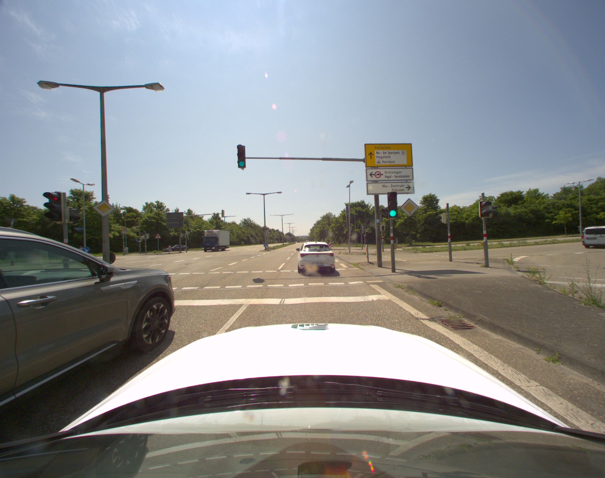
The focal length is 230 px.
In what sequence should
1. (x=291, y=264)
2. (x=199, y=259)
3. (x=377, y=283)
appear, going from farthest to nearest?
(x=199, y=259), (x=291, y=264), (x=377, y=283)

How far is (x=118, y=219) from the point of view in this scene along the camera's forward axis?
49005 mm

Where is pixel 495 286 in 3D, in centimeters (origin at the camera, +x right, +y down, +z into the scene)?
(504, 130, 604)

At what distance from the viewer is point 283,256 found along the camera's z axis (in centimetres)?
2160

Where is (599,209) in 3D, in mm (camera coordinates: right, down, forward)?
(67820, -6502, 52459)

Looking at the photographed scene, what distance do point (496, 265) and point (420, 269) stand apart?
425 cm

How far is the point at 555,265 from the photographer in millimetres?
10789

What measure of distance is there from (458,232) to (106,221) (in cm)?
7241

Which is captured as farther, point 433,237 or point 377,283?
point 433,237

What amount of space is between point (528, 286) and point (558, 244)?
26.9m

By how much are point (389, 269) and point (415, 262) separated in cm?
348

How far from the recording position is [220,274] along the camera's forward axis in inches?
414

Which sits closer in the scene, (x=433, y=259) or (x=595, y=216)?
(x=433, y=259)

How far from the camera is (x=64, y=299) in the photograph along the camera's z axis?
6.93 feet

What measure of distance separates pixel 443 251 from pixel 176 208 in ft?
216

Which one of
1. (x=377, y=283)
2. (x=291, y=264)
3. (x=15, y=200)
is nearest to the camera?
(x=377, y=283)

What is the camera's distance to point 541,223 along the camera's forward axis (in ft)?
168

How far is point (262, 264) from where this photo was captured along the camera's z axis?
14.5 metres

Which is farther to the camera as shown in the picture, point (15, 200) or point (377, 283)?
point (15, 200)

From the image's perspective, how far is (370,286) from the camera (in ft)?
23.3

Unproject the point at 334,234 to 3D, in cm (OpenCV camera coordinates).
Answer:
(743, -81, 6002)

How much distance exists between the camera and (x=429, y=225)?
161 ft

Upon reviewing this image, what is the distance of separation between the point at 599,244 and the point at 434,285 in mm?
23701
